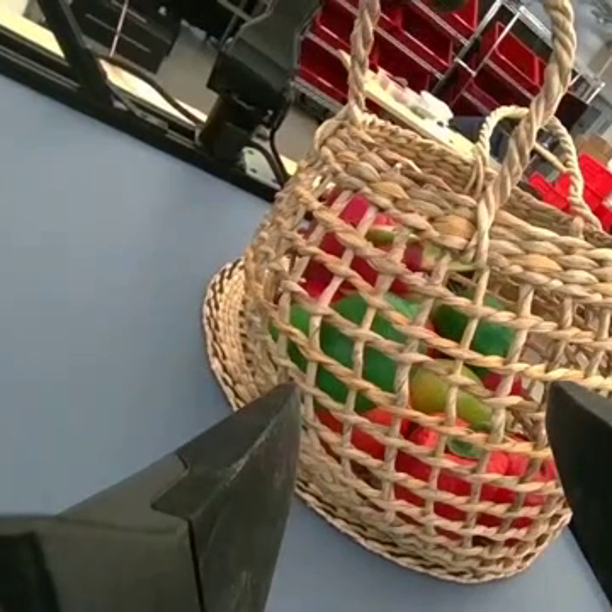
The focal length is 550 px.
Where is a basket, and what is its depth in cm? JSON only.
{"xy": [524, 311], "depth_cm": 27.4}
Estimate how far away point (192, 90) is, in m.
3.128
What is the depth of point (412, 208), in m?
0.280
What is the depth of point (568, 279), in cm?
28.0
